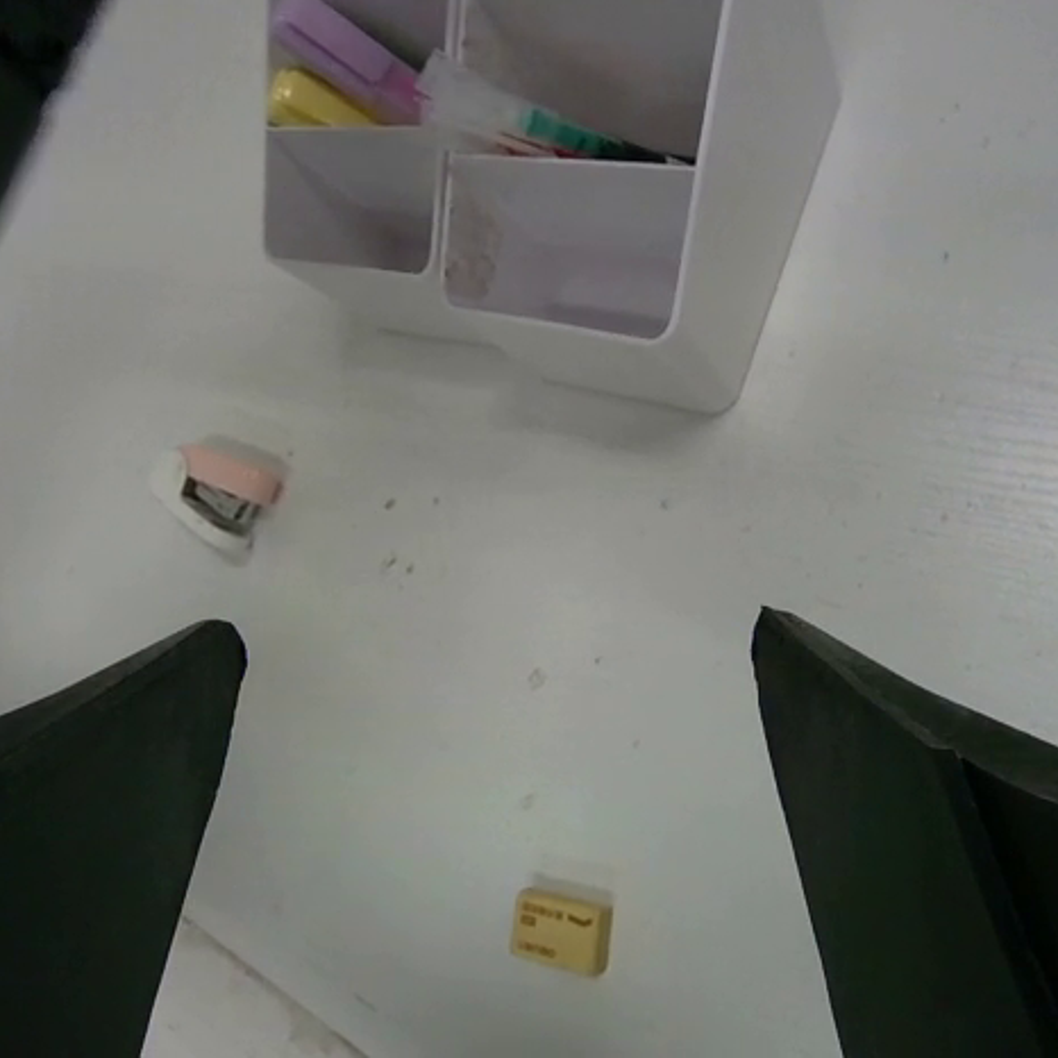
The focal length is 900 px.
With col = int(2 * x / width), which index would the pink highlighter at (341, 37) get, column 1 or column 0? column 0
To avoid crossing, the arm entering from the image's left edge should take which object, the yellow highlighter at (314, 98) or the tan eraser cube at (561, 927)? the yellow highlighter
To spot the pink highlighter at (341, 37) near the end of an edge-to-edge sweep of the photo, should the sweep begin at the left or right edge? right
Were the wrist camera rolled upside down about its lens axis, would the tan eraser cube at (561, 927) show up to the right or left of the yellow highlighter at (314, 98)? left
